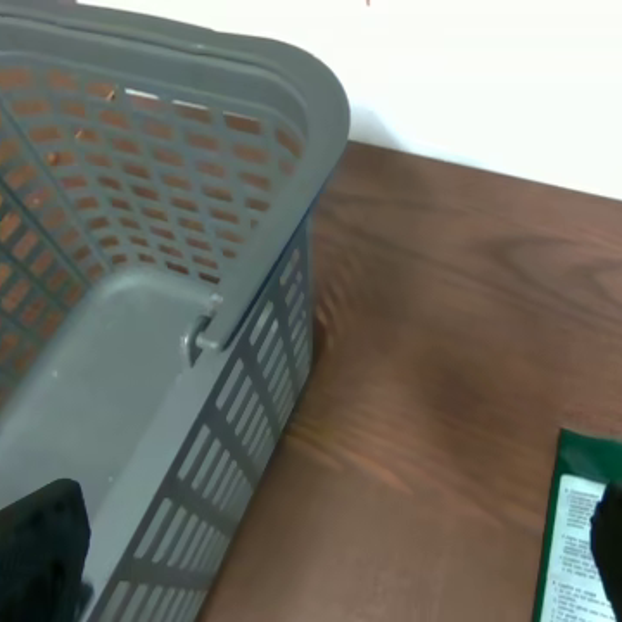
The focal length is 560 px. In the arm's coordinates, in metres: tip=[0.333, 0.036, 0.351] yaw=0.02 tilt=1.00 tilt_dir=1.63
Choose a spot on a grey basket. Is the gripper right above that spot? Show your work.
Grey basket: pixel (40, 260)
Going straight down, the gripper lands at: (363, 617)
Offset right in the picture ≈ -0.262 m
Offset up in the picture ≈ 0.254 m
Picture right, in the arm's axes = (cos(yaw), sin(yaw)) = (cos(0.02), sin(0.02)) = (1.000, 0.020)
Picture up, in the arm's axes = (-sin(yaw), cos(yaw)) = (-0.020, 1.000)
Move = offset right × picture right + offset up × picture up = -0.262 × (1.000, 0.020) + 0.254 × (-0.020, 1.000) = (-0.267, 0.249) m
New position = tip + move = (0.333, 0.036) + (-0.267, 0.249) = (0.066, 0.285) m
Distance to move = √((-0.267)² + 0.249²) = 0.365 m
Lined up (within 0.02 m)? 0.365 ≥ 0.02, so no
